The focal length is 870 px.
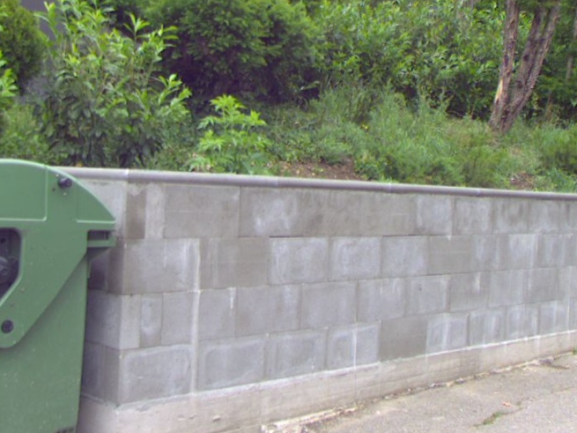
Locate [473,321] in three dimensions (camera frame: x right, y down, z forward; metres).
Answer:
(1.26, 0.69, 6.22)

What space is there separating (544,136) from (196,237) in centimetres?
754

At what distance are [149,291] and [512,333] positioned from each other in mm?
3351

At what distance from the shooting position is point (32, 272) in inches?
137

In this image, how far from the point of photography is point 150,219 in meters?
4.08

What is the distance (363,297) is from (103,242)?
1.95 meters

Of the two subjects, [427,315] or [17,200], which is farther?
[427,315]

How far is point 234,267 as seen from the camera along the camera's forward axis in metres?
4.51

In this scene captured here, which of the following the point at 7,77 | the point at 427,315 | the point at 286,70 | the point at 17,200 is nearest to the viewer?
the point at 17,200

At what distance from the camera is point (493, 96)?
41.0 feet

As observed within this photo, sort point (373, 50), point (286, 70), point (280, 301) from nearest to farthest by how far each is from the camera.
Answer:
point (280, 301), point (286, 70), point (373, 50)

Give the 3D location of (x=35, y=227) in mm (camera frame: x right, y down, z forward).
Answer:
(-1043, 48, 3525)

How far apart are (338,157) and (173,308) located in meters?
3.97

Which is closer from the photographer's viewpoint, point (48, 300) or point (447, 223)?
point (48, 300)

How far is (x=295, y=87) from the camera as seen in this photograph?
9.37 meters

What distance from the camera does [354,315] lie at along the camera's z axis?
5245 mm

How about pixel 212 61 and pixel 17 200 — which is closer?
pixel 17 200

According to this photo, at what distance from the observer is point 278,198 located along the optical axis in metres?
4.71

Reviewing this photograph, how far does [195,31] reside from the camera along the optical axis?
706 cm

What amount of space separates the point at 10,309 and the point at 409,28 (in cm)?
902

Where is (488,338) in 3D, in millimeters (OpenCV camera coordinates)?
(1375, 815, 6295)

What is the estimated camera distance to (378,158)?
320 inches

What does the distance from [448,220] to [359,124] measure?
2.66 m
